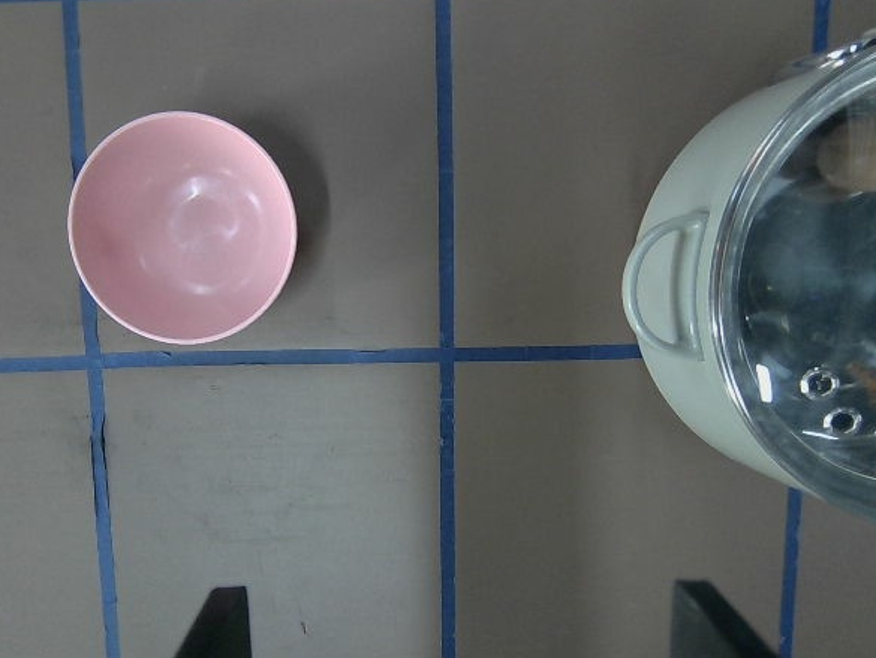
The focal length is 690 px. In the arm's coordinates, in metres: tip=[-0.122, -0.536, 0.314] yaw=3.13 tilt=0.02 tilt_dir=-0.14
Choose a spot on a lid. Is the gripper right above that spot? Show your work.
Lid: pixel (794, 263)
Going straight down, the gripper lands at: (427, 388)
Gap right in the image ≈ 0.222 m
Gap up in the image ≈ 0.082 m
Image right, in the arm's axes = (cos(yaw), sin(yaw)) = (cos(3.13), sin(3.13)) = (-1.000, 0.012)
Image up, in the arm's axes = (-sin(yaw), cos(yaw)) = (-0.012, -1.000)
Move = gap right × image right + gap up × image up = 0.222 × (-1.000, 0.012) + 0.082 × (-0.012, -1.000) = (-0.223, -0.079) m
Goal = tip + move = (-0.122, -0.536) + (-0.223, -0.079) = (-0.345, -0.615) m
Length of the move = √((-0.223)² + (-0.079)²) = 0.237 m
Lined up (within 0.02 m)? 0.237 ≥ 0.02, so no
